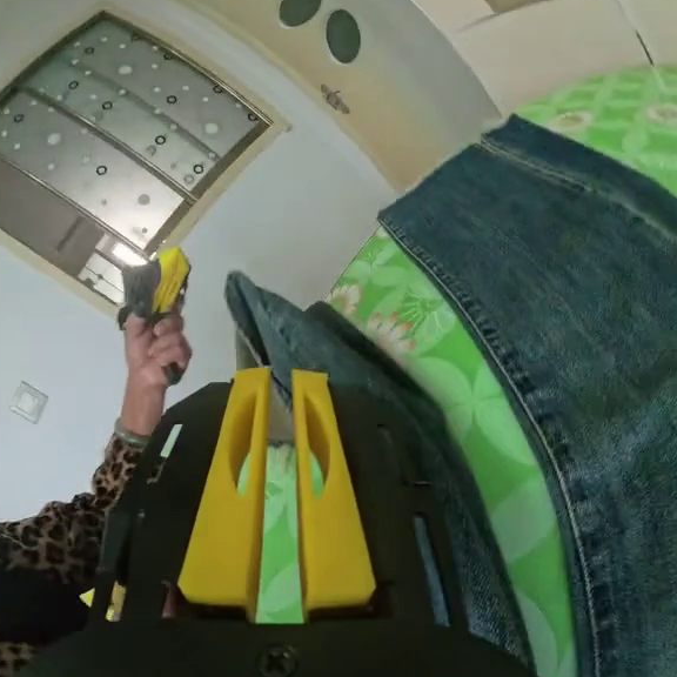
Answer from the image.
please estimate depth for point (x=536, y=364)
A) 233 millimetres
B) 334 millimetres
A)
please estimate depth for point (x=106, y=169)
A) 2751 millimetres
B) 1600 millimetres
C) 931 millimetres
B)
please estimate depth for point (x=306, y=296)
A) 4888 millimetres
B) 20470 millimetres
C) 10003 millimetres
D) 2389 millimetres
D)
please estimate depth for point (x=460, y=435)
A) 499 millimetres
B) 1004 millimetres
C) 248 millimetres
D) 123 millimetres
C)
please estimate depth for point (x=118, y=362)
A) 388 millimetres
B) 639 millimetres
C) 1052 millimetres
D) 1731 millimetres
D)
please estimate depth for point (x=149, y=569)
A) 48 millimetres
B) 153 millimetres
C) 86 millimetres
A)
